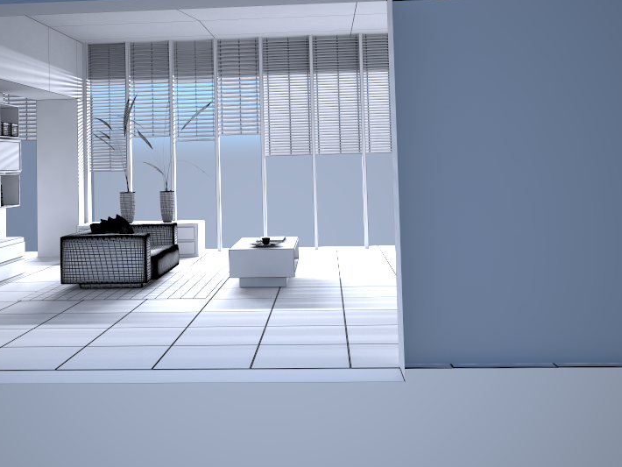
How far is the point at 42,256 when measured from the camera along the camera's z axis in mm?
10862

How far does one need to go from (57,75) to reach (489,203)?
6951mm

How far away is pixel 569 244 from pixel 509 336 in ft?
2.18

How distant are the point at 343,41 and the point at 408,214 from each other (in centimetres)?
664

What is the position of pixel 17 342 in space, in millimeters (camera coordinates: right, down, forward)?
(-2108, 777, 5597)

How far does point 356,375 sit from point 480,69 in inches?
77.6

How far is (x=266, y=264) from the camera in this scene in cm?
774

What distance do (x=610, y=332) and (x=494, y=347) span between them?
2.24 ft

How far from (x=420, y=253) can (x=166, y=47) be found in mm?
7496

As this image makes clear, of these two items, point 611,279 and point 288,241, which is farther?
point 288,241

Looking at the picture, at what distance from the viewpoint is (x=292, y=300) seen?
7.06 m

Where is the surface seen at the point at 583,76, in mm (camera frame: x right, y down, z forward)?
(1649, -949, 4688)

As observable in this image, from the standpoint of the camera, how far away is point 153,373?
473cm

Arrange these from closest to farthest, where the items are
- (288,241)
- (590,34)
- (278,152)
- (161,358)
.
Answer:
(590,34), (161,358), (288,241), (278,152)

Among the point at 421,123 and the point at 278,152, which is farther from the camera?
the point at 278,152

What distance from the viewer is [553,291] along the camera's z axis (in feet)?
15.8

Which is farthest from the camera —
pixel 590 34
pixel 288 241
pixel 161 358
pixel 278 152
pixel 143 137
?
pixel 278 152

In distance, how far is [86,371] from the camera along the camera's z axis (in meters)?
4.81

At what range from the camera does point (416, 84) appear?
471cm

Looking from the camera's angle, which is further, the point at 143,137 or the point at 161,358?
the point at 143,137

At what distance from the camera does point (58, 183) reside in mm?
10761

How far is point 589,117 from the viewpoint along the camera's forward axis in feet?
15.5

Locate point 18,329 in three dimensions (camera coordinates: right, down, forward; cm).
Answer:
(-226, 74, 601)
